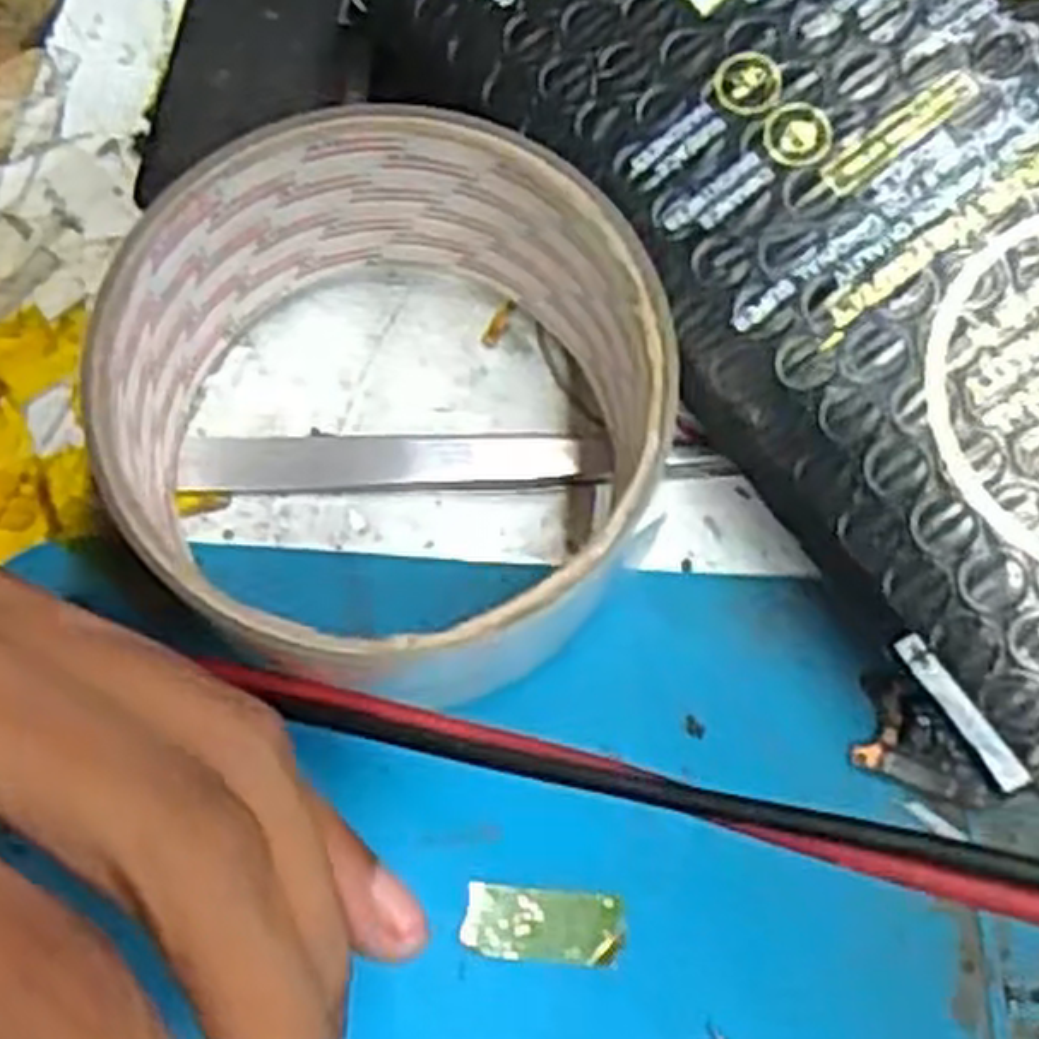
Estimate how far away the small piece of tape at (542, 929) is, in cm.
19.8
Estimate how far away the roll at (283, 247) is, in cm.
20.2
